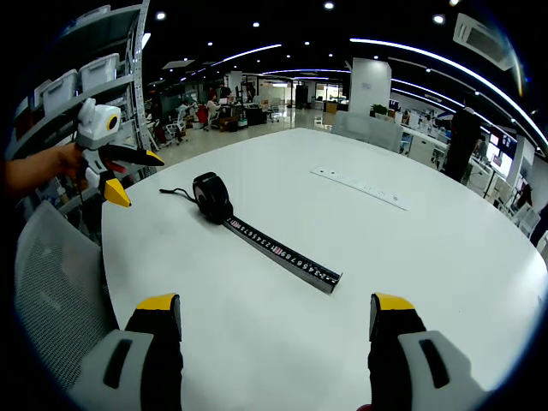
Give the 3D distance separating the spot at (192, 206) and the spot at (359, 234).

36.0 centimetres

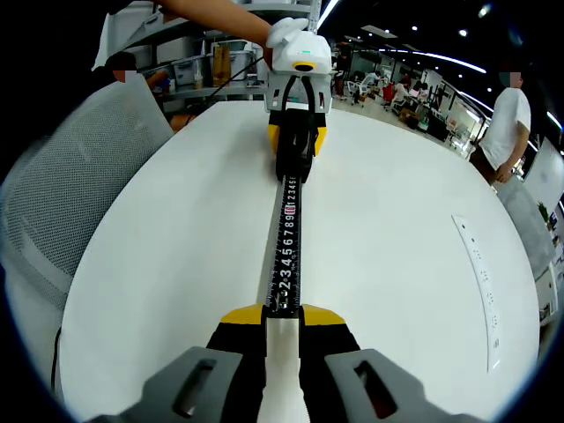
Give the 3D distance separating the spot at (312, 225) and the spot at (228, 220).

9.2 centimetres

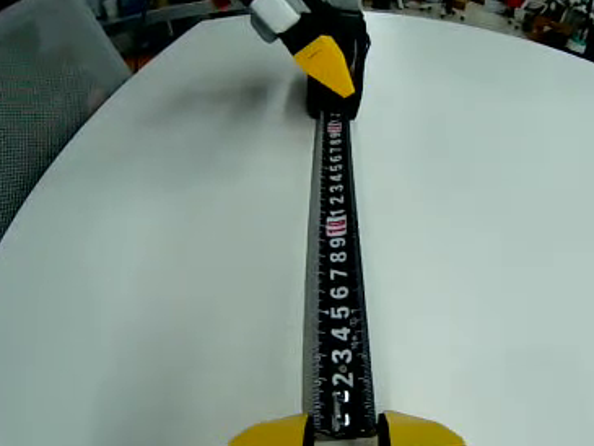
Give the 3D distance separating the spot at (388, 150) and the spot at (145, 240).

17.6 centimetres

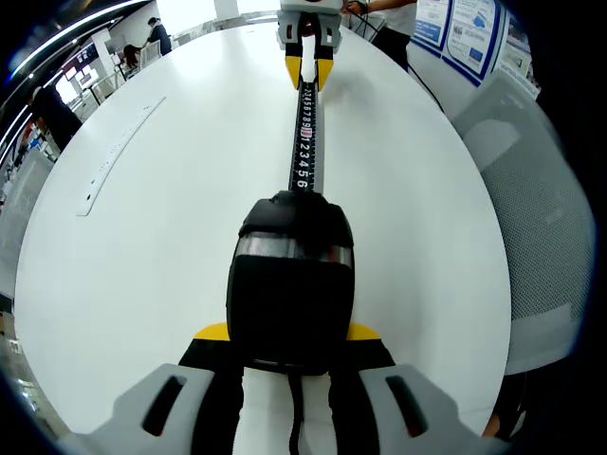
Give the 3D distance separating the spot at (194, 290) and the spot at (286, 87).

31.5 centimetres

